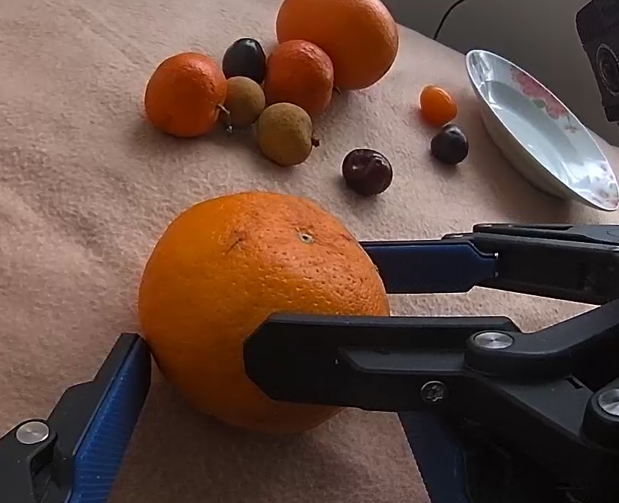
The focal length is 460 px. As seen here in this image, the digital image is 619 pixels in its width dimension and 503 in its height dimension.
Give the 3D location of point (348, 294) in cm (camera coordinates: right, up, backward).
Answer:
(0.9, -1.0, -11.0)

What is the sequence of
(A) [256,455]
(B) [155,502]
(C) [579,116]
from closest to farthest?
(B) [155,502]
(A) [256,455]
(C) [579,116]

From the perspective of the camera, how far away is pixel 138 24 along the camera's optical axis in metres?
0.226

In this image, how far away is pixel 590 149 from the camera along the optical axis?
0.373m

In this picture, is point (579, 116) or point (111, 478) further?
point (579, 116)

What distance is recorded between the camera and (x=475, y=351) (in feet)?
0.236

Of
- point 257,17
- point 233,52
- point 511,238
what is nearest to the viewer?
point 511,238

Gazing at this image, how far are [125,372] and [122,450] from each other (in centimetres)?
1.8

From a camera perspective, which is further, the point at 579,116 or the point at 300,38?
the point at 579,116

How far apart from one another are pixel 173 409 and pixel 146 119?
0.409ft

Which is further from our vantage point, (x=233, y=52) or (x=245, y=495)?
(x=233, y=52)

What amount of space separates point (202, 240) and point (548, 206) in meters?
0.293

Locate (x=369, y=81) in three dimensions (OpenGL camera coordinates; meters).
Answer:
(0.036, 0.098, -0.255)

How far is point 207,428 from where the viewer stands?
0.126m

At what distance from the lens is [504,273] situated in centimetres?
15.2

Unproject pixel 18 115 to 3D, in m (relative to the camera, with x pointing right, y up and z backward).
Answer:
(-0.119, 0.055, -0.155)

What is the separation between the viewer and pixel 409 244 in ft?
0.522

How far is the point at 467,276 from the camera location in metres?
0.155

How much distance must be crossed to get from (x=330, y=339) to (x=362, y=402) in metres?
0.014

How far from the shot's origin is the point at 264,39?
0.888 feet

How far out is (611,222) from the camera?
371mm

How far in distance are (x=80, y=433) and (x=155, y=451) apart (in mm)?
48

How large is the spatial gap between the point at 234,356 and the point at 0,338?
7.4cm
